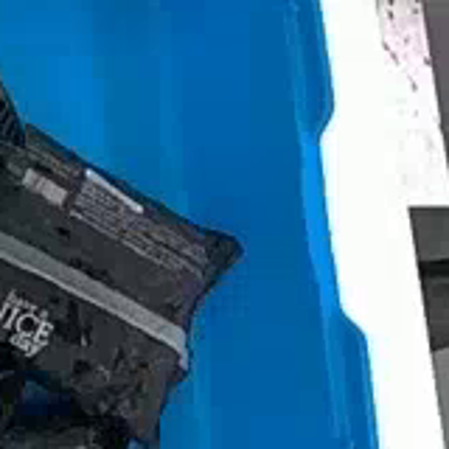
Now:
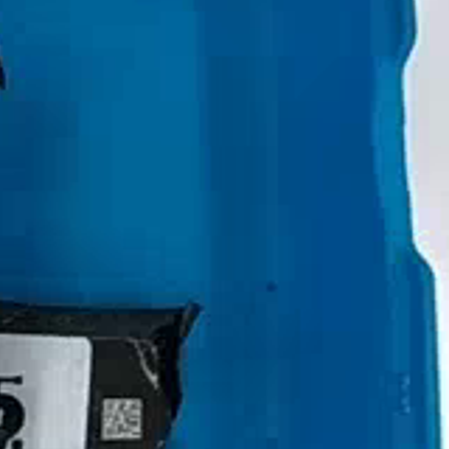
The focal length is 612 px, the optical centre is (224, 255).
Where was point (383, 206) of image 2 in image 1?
[314, 275]
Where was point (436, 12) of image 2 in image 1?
hidden
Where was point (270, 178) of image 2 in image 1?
hidden
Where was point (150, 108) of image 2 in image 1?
hidden
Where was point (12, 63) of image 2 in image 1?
out of view
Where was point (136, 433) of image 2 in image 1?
out of view
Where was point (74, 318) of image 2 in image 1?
[14, 435]
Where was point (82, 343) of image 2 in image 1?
out of view
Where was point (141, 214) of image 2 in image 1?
hidden
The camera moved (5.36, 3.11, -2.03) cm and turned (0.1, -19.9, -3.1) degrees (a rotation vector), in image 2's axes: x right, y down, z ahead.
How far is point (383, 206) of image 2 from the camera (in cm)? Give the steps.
Same point in image 1: (314, 275)
Lens distortion: small
Without the rotation = (314, 275) rotated by (-0.1, 19.9, 3.1) degrees = (551, 290)
Disparity in x = 551 - 383 = 168 px
Pixels from centre = 551 - 224 = 327 px
Depth = (focal length * move right - pixels from centre * move ahead) / disparity = (612 * 5.36 - 327 * (-2.03)) / 168 = (3280.32 - (-663.81)) / 168 = 3944.13 / 168 = 23.5 cm
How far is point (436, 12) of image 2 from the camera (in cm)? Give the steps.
Same point in image 1: hidden, so can't triangulate
Depth ~ 34.5 cm
